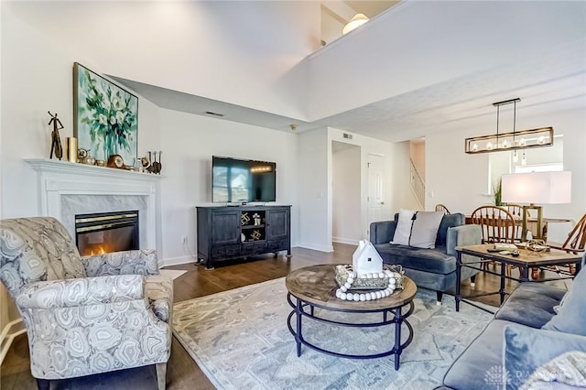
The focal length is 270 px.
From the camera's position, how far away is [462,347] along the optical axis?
1.91 metres

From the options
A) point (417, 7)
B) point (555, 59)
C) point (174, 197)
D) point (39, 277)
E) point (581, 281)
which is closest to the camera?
point (581, 281)

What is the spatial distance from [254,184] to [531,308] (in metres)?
3.98

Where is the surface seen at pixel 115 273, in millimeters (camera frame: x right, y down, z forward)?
(-1310, 579, 2020)

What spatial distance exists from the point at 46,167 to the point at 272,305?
7.63 feet

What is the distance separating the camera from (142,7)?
3139 mm

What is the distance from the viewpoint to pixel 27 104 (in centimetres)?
223

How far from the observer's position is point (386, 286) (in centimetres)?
175

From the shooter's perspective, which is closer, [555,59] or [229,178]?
[555,59]

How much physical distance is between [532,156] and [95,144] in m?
6.98

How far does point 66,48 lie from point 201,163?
7.26 ft

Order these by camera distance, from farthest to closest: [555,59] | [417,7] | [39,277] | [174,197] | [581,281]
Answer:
[174,197] → [417,7] → [555,59] → [39,277] → [581,281]

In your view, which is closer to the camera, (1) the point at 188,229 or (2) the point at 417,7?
(2) the point at 417,7

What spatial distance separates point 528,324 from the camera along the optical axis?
135 centimetres

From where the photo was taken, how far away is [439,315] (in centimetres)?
241

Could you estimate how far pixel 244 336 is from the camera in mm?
2078

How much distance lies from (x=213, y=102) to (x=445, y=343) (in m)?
3.84

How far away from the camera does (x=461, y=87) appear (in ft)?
11.3

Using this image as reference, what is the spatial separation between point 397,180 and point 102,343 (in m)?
6.95

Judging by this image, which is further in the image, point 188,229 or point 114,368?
point 188,229

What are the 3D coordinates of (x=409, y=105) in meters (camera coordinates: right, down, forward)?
(1.77, -1.36, 4.15)

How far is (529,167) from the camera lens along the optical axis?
5.18m

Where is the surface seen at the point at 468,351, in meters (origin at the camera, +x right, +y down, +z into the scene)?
(0.72, 0.64, 1.12)
